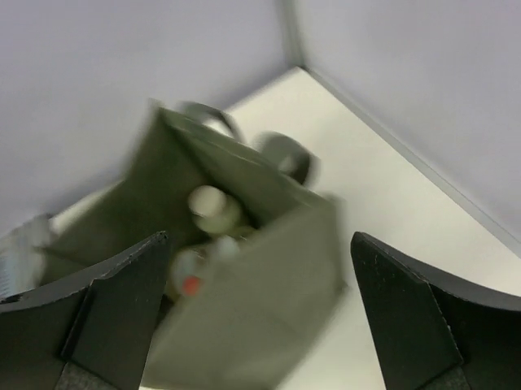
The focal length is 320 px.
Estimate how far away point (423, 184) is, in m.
0.534
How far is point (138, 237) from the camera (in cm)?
44.5
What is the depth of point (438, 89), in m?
0.433
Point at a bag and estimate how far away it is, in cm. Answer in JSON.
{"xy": [236, 336], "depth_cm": 31.3}
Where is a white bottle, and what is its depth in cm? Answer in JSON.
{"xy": [217, 213], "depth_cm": 46.3}
